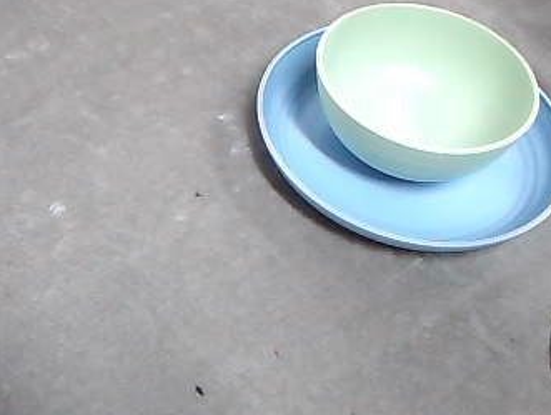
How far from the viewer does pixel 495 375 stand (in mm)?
397

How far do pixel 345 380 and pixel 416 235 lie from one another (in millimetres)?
104

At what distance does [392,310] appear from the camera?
41.4cm

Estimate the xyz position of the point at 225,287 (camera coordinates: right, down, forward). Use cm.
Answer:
(-2.7, 4.3, 41.1)

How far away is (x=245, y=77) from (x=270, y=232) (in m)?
0.136

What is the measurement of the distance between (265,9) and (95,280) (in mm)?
273

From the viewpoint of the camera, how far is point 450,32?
498 mm

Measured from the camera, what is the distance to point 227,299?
1.333ft

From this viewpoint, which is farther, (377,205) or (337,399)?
(377,205)

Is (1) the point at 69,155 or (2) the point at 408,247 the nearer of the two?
(2) the point at 408,247

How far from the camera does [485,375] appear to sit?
0.396m

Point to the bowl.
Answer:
(428,85)

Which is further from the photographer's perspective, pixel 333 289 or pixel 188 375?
pixel 333 289

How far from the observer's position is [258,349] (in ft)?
1.278

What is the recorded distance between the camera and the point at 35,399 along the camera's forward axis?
1.182 feet

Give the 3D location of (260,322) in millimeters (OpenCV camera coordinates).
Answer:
(-8, 60, 400)

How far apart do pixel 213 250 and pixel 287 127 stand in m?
0.104

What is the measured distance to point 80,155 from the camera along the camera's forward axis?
18.03 inches
